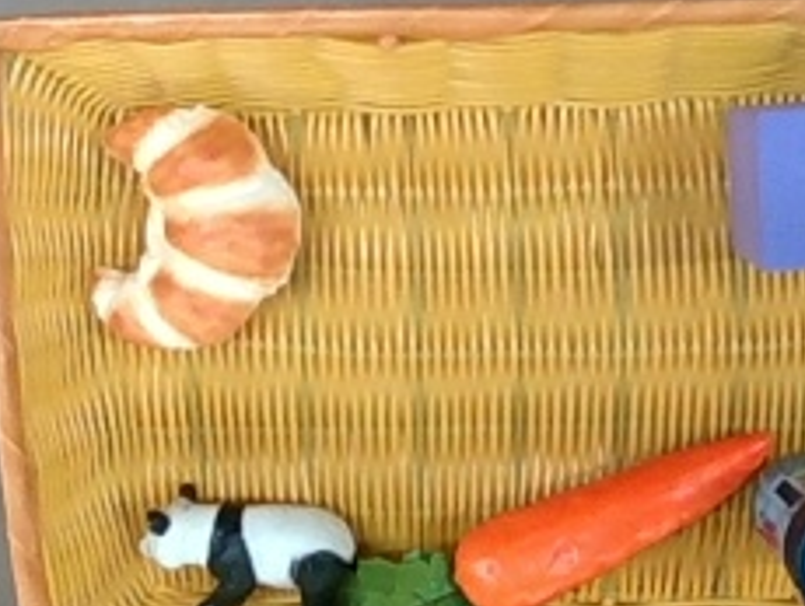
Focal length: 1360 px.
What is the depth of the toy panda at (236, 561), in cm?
58.3
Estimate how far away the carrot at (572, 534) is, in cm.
57.4
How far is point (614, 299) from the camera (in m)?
0.58
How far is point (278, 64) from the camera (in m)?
0.55
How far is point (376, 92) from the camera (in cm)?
56.0
